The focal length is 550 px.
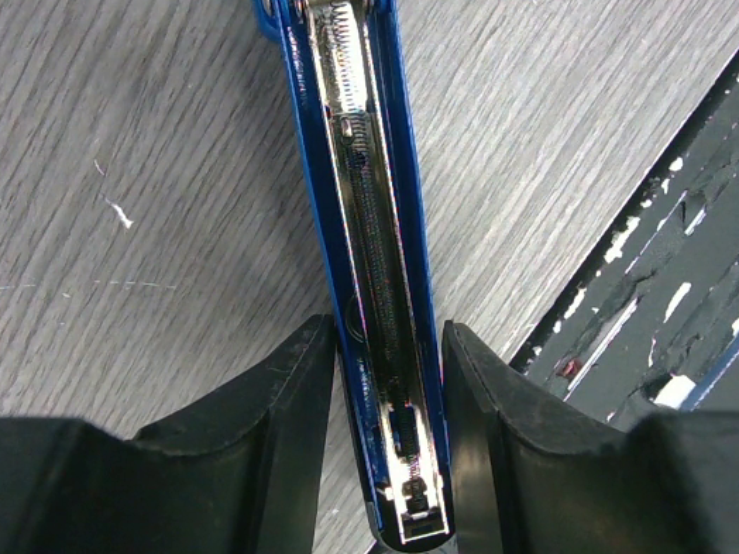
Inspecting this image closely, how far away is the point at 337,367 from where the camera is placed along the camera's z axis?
0.516 ft

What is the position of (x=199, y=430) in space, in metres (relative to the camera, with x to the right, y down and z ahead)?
(-0.022, 0.020, 0.074)

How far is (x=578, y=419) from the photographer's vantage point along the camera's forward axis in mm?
79

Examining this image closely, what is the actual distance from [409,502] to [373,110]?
0.10 m

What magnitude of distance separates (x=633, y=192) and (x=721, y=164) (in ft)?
0.09

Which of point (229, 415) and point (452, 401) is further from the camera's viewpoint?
point (452, 401)

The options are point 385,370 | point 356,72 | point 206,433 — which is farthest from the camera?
point 385,370

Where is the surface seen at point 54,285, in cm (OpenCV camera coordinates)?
(-8.0, 0.2, 14.2)

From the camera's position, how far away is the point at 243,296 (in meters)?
0.15

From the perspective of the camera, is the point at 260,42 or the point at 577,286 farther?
the point at 577,286

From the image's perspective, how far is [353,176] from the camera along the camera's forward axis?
11.9 cm

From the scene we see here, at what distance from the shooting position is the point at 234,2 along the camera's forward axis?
0.13 meters

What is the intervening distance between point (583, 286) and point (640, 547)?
0.13 metres

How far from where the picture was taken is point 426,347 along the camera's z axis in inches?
5.30

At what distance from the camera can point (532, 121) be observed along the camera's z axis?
0.14m

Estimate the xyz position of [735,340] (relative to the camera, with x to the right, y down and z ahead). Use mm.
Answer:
(121, 21, 176)

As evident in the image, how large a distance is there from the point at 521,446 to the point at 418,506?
9.0cm

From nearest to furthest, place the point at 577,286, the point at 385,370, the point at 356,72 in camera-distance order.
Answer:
the point at 356,72
the point at 385,370
the point at 577,286

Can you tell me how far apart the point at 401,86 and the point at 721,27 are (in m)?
0.10

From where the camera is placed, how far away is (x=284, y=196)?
0.14 m

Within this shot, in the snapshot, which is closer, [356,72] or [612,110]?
[356,72]

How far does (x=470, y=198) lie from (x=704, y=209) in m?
0.07

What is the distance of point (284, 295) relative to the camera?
0.15 meters
